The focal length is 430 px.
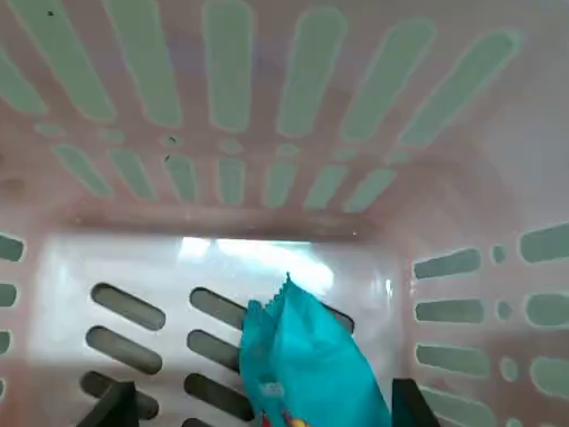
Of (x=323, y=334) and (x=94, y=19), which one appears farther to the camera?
(x=323, y=334)

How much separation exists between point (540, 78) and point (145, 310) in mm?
165

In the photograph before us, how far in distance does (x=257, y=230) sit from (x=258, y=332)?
0.170ft

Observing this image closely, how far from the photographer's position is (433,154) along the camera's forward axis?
0.399 ft

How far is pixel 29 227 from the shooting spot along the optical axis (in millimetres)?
170

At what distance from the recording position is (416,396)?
0.395 feet

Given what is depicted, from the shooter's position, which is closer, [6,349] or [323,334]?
[323,334]

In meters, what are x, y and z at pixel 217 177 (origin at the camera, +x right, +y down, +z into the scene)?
(-0.023, -0.012, 0.151)

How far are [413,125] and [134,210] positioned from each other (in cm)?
12.5

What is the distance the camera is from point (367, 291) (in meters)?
0.191

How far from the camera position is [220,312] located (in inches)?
7.37

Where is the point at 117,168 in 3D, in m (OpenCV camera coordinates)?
(-0.056, -0.015, 0.147)

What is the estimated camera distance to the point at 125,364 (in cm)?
18.1

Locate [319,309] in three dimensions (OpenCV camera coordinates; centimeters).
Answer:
(1.1, 3.1, 14.1)

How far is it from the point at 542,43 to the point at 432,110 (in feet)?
0.098

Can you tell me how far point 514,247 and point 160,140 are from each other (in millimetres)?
102

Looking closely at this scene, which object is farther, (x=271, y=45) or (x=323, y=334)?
(x=323, y=334)

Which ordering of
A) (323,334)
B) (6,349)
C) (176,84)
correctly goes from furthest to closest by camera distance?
(6,349), (323,334), (176,84)

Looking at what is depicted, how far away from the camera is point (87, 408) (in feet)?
0.578

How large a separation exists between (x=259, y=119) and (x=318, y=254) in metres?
0.094

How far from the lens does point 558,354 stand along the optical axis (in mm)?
93

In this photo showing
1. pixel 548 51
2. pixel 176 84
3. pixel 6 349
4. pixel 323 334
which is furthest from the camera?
pixel 6 349

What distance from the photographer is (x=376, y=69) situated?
9.1 cm
